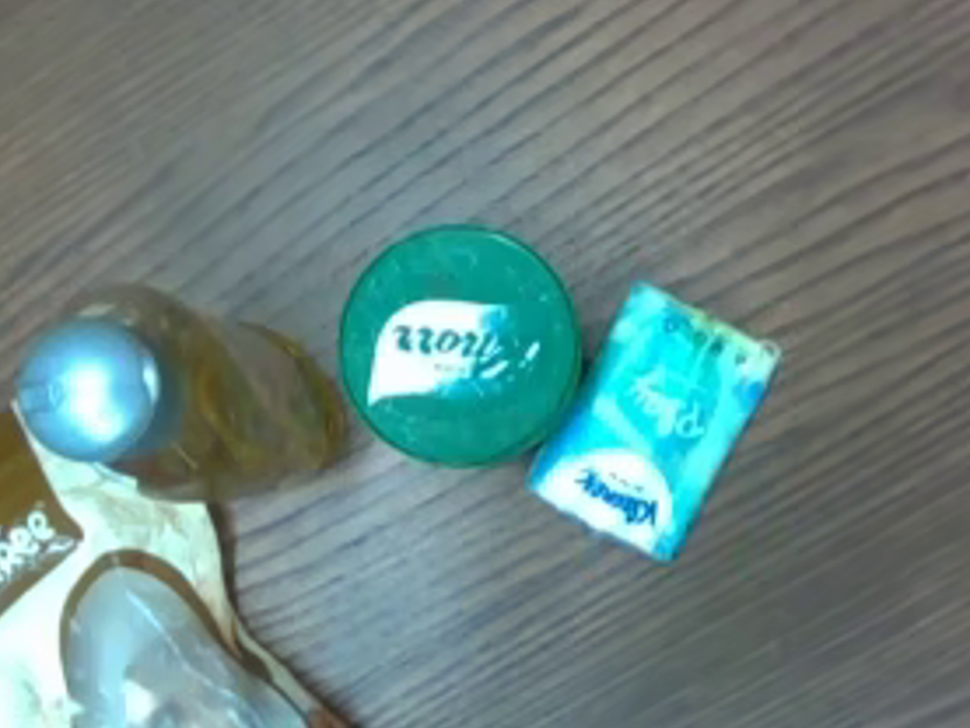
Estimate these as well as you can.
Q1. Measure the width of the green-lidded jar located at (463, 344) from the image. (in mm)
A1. ~63 millimeters

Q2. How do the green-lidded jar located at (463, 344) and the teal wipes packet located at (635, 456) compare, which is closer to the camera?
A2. The green-lidded jar

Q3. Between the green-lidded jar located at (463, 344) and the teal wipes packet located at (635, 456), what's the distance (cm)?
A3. ~8.5 centimeters

